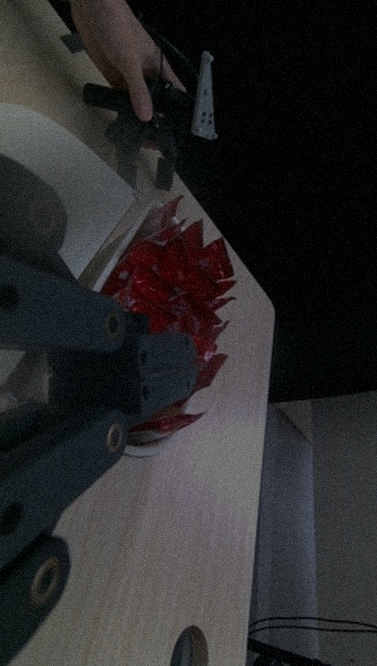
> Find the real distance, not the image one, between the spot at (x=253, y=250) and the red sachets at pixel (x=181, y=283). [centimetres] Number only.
125
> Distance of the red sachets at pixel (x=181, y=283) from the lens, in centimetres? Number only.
19
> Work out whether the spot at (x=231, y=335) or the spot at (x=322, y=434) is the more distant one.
spot at (x=322, y=434)
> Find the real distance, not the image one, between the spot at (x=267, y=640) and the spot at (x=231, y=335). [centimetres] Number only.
133
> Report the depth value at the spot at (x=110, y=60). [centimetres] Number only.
36
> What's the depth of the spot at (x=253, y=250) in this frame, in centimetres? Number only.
138
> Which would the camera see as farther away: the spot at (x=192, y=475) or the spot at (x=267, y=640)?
spot at (x=267, y=640)
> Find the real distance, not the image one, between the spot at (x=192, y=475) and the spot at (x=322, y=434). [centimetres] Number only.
145
